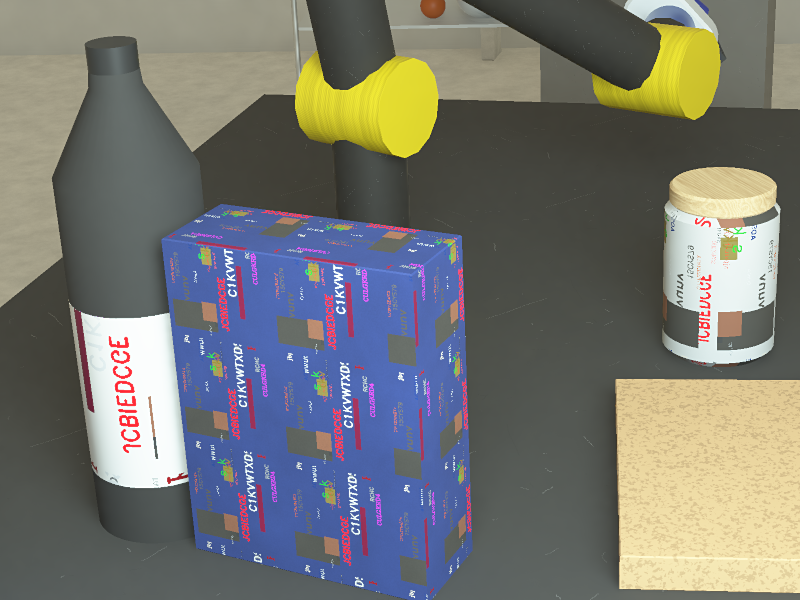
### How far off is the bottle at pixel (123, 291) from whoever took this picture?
93.4 centimetres

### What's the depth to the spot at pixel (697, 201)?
115.0 centimetres

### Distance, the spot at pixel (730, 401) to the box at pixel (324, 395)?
33.3 centimetres

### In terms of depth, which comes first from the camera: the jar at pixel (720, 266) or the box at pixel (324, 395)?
The box

